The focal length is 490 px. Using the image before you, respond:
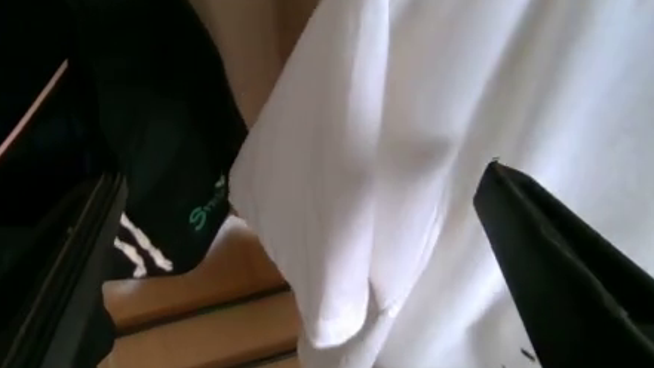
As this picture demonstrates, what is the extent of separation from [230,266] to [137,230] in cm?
87.6

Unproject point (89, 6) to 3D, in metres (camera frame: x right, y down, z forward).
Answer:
(-0.172, -0.129, 0.334)

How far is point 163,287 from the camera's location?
1244 mm

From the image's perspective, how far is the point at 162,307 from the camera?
1.219 m

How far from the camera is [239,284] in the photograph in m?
1.264

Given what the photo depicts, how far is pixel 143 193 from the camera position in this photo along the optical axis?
438 mm

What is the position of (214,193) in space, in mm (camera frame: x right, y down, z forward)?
(-151, 13, 629)

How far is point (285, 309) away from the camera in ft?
4.045

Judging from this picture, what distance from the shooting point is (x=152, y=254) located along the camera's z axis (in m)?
0.477

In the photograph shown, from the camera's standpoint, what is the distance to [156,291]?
4.057 feet

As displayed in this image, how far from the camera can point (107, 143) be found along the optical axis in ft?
1.131

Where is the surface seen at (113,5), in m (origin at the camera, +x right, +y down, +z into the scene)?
(-0.165, -0.139, 0.359)

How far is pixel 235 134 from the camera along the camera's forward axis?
2.004ft
